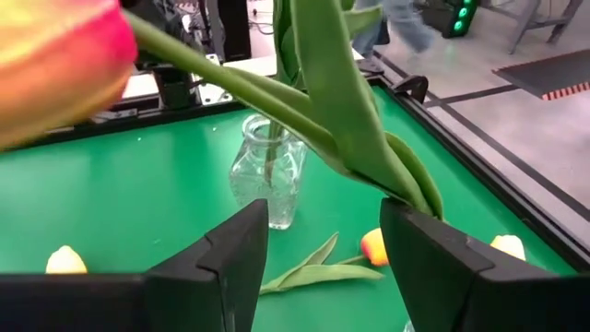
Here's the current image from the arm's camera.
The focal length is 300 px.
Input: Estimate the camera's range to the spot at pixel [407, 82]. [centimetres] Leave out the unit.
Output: 52.0
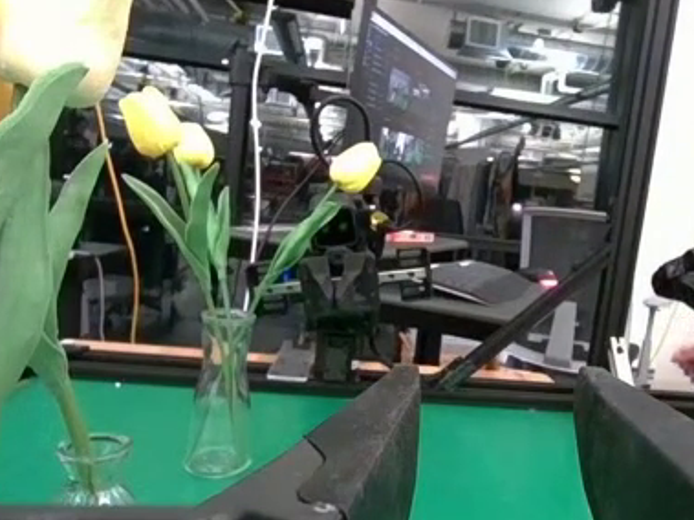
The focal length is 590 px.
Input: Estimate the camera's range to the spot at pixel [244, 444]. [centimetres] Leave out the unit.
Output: 57.1
